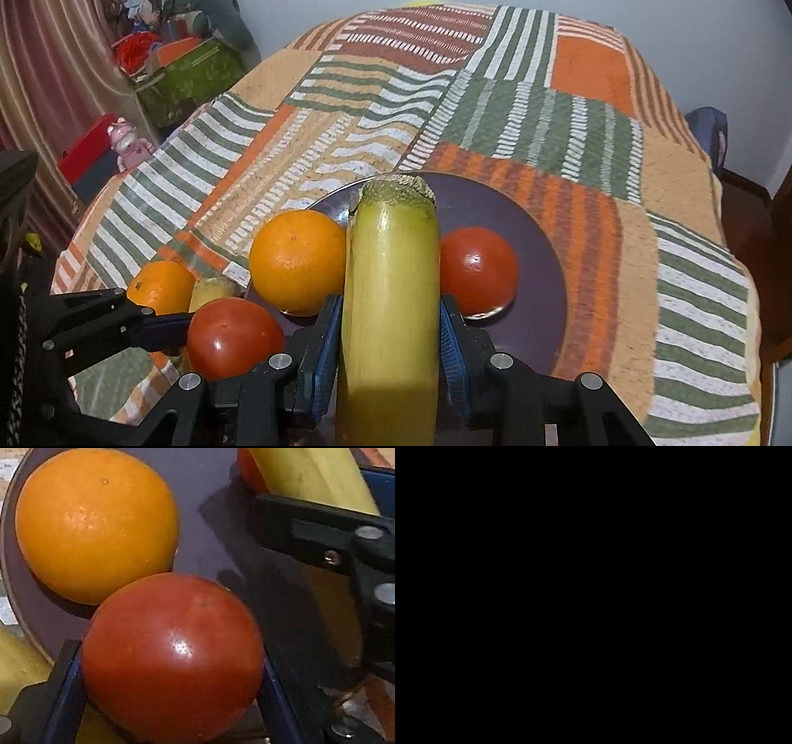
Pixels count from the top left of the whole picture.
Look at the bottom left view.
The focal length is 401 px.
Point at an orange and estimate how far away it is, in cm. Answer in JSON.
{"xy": [97, 526], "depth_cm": 13.3}
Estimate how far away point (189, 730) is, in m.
0.09
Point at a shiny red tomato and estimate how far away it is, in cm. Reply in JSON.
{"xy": [173, 658], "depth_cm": 8.8}
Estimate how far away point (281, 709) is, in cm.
8.3
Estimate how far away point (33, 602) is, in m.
0.15
